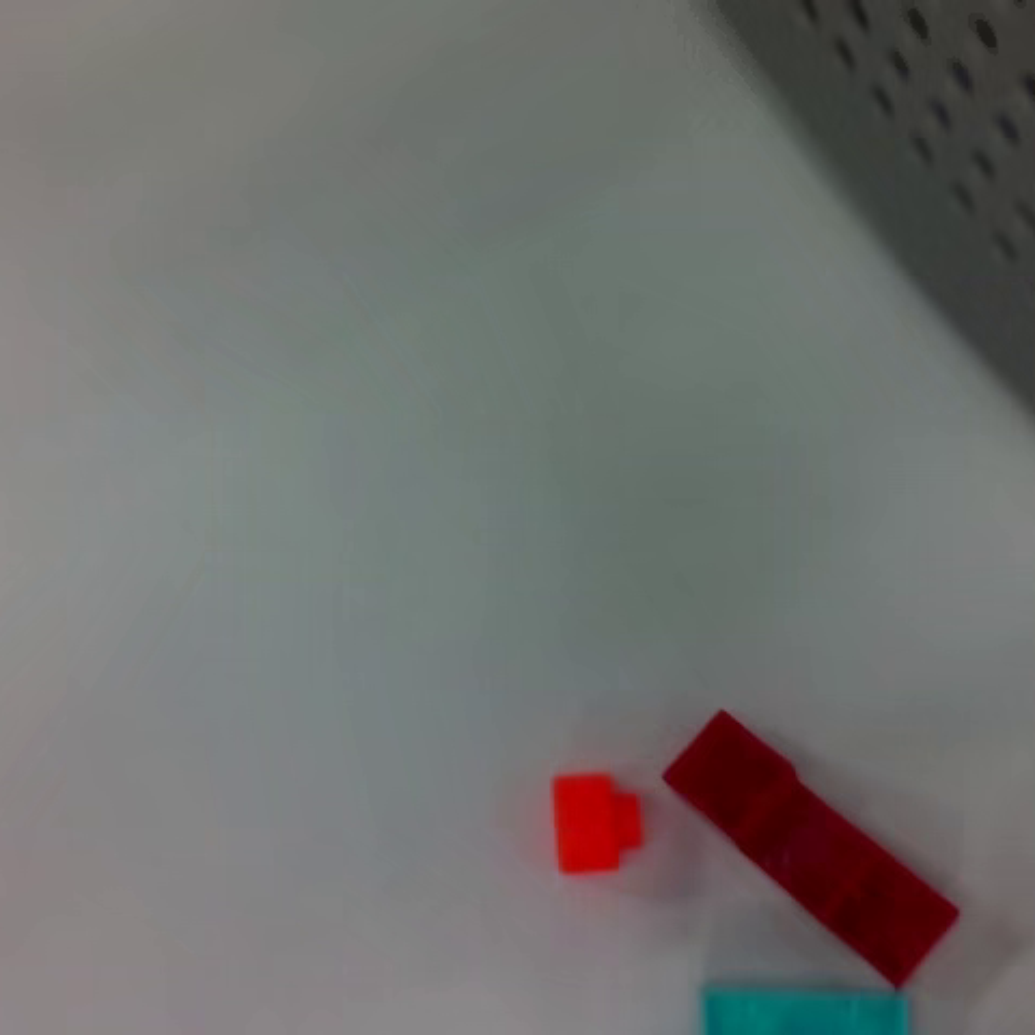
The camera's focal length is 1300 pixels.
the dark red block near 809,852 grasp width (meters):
0.016
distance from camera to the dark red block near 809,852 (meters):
0.222
